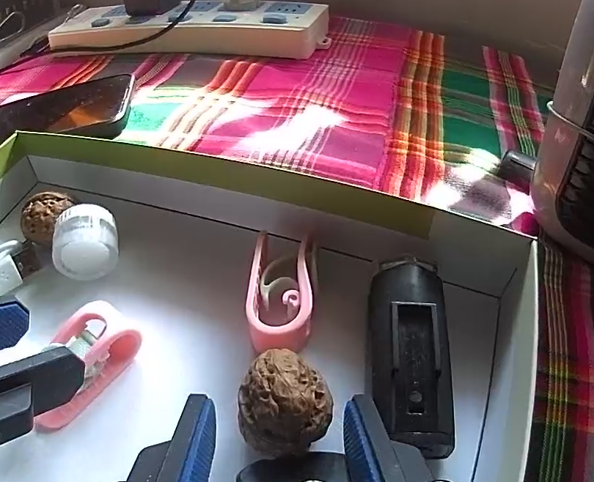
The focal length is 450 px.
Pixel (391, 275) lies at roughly 146 mm from the camera.
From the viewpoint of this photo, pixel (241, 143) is 235 mm away.
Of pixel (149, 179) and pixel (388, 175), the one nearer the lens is pixel (149, 179).
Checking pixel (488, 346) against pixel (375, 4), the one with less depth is pixel (488, 346).
